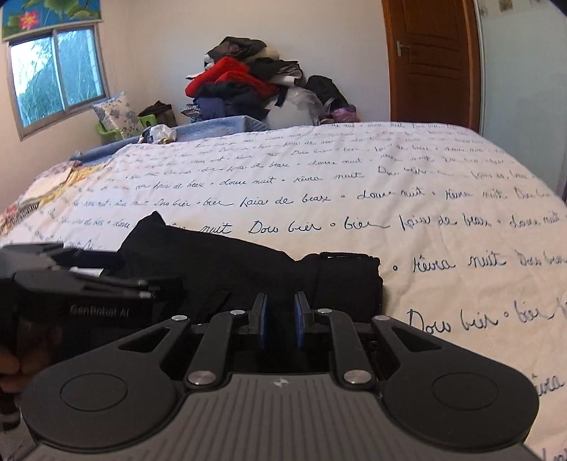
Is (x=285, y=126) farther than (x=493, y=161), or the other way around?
(x=285, y=126)

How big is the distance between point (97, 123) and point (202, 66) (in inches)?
45.94

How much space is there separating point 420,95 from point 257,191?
2222mm

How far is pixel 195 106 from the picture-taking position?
69.82 inches

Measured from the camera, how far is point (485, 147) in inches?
15.78

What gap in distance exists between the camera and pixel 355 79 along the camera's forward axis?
1.95 meters

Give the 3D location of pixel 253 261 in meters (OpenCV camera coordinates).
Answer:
(-0.021, 0.015, 0.198)

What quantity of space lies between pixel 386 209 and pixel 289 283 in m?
0.17

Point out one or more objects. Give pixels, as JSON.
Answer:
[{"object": "window", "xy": [57, 78]}]

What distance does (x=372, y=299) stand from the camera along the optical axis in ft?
0.53

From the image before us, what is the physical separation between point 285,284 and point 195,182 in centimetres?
34.4

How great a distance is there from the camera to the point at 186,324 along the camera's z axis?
8.4cm

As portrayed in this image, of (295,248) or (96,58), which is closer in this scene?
(295,248)

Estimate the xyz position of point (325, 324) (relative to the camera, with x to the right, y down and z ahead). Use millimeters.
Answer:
(16, 31, 95)

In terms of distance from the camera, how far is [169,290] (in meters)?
0.18

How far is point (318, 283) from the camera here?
6.75 inches

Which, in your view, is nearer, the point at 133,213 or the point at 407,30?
the point at 133,213

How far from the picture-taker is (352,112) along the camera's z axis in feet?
6.32
